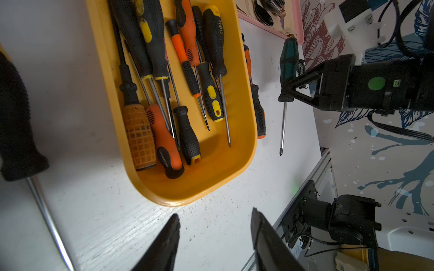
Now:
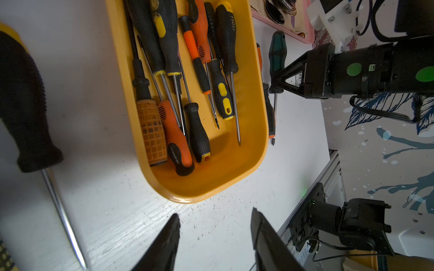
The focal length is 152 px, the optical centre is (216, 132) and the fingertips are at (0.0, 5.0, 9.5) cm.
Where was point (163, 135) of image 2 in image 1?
[152, 139]
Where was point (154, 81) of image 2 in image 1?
[142, 85]
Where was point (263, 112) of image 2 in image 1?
[252, 113]
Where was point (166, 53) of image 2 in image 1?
[153, 58]
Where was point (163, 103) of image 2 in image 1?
[151, 108]
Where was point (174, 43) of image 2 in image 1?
[161, 48]
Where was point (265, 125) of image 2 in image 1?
[254, 126]
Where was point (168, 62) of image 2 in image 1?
[155, 67]
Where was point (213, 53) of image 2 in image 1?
[202, 56]
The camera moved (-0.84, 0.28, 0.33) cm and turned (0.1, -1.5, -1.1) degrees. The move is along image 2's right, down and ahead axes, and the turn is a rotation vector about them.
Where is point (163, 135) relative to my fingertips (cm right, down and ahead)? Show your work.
In image 1: (152, 139)
Lens distortion: small
Corrected for the turn = (152, 139) rotated by (-0.1, 1.5, 1.1) degrees = (157, 138)
Shift in x = 157 − 163 = -6 px, too small to triangulate
Depth ≈ 15.9 cm
Right of the camera = (x − centre x) × depth / focal length = (163 − 216) × 15.9 / 152 = -5.5 cm
Down from the camera = (y − centre y) × depth / focal length = (135 − 132) × 15.9 / 152 = 0.3 cm
From the fingertips = (right, down, depth) − fingertips = (-5.5, 0.3, 15.9) − (0.0, 5.0, 9.5) = (-5.5, -4.7, 6.4) cm
Is that point where the fingertips would close? no
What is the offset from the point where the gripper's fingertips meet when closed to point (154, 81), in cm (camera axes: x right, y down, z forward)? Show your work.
In image 1: (142, 85)
Lens distortion: small
Corrected for the turn = (142, 85) rotated by (-0.1, 1.5, 1.1) degrees = (148, 85)
Shift in x = 148 − 154 = -6 px, too small to triangulate
Depth ≈ 17.4 cm
Right of the camera ≈ -7.0 cm
Down from the camera ≈ -5.5 cm
From the fingertips = (right, down, depth) − fingertips = (-7.0, -5.5, 17.4) − (0.0, 5.0, 9.5) = (-7.0, -10.5, 7.9) cm
Is that point where the fingertips would close? no
